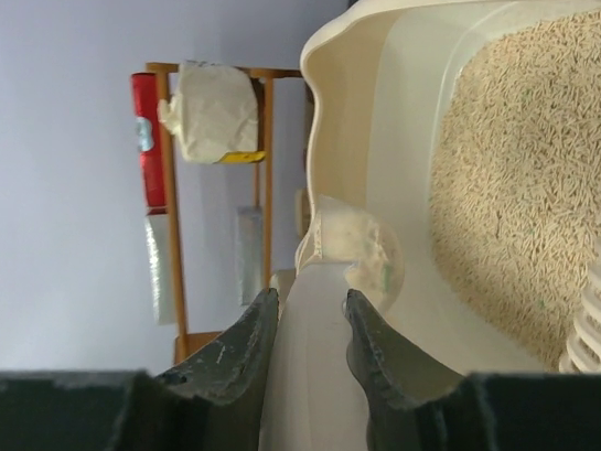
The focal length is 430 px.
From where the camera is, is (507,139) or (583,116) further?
(507,139)

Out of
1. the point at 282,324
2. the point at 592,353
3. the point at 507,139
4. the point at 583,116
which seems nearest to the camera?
the point at 282,324

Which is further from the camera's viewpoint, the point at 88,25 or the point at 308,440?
the point at 88,25

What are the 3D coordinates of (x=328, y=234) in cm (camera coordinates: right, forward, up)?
(1.2, 18.8, -0.4)

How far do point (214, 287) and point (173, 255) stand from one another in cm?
27.7

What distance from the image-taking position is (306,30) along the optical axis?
764 millimetres

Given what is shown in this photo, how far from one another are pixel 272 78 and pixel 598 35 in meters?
0.391

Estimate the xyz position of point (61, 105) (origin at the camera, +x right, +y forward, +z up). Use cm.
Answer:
(-39.9, 74.3, 20.0)

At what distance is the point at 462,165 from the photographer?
37.8 centimetres

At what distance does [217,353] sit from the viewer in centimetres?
9.0

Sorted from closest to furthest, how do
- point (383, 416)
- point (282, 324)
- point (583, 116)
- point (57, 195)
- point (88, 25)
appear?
point (383, 416) < point (282, 324) < point (583, 116) < point (88, 25) < point (57, 195)

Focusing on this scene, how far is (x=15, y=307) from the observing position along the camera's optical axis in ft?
2.846

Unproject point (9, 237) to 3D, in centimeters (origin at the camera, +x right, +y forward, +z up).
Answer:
(-53.6, 81.3, -2.3)

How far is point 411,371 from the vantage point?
0.253ft

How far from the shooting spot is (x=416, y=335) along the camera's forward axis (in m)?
0.371

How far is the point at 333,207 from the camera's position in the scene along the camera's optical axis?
199 mm

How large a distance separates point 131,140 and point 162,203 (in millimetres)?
207

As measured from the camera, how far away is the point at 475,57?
0.379m

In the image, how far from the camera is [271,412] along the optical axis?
0.098m

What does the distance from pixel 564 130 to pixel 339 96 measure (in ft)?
0.632

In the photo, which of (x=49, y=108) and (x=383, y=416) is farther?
(x=49, y=108)

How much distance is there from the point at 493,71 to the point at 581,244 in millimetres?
169

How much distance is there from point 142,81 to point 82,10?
0.747ft
